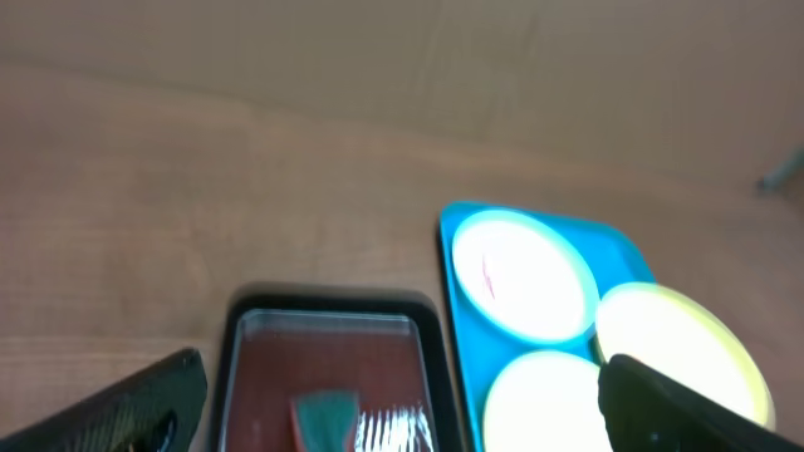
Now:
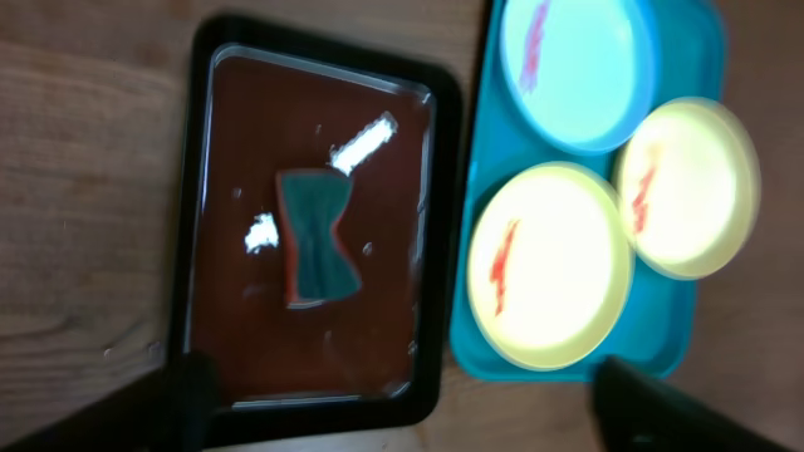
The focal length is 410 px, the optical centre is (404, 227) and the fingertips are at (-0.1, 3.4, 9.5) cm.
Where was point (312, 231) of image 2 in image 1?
[326, 449]
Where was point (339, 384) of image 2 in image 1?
out of view
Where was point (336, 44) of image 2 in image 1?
[332, 296]
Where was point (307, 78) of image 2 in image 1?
[312, 325]
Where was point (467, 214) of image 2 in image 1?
[473, 414]
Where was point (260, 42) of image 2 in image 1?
[275, 305]
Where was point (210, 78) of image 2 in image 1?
[237, 338]
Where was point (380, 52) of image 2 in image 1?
[366, 295]
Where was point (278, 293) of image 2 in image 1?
out of view
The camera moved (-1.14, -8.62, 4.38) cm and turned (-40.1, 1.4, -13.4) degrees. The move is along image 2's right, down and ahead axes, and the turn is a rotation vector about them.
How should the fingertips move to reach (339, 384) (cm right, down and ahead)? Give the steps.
In image 1: out of view, so can't triangulate
Depth: about 31.6 cm
Right of the camera = (x - centre x) * depth / focal length = (339 - 404) * 31.6 / 410 = -5.0 cm
Down from the camera = (y - centre y) * depth / focal length = (384 - 227) * 31.6 / 410 = 12.1 cm
Offset = (right, down, depth) - fingertips = (-5.0, 12.1, 31.6) - (-0.1, 3.4, 9.5) = (-4.9, 8.7, 22.1) cm
Between the fingers? no
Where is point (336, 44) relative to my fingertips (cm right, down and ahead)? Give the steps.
In image 1: (332, 296)
Lens distortion: small
Without the rotation = (332, 296) rotated by (40.1, -1.4, 13.4) degrees = (331, -38)
Parallax in y = -38 - 44 = -82 px
Pixels from centre = -38 - 227 = -265 px
Depth = (focal length * move down - pixels from centre * move ahead) / parallax = (410 * (-8.62) - (-265) * 4.38) / (-82) = (-3534.2 - (-1160.7)) / (-82) = -2373.5 / (-82) = 28.9 cm
Right of the camera = (x - centre x) * depth / focal length = (336 - 404) * 28.9 / 410 = -4.8 cm
Down from the camera = (y - centre y) * depth / focal length = (44 - 227) * 28.9 / 410 = -12.9 cm
Offset = (right, down, depth) - fingertips = (-4.8, -12.9, 28.9) - (-0.1, 3.4, 9.5) = (-4.7, -16.3, 19.4) cm
Between the fingers? no
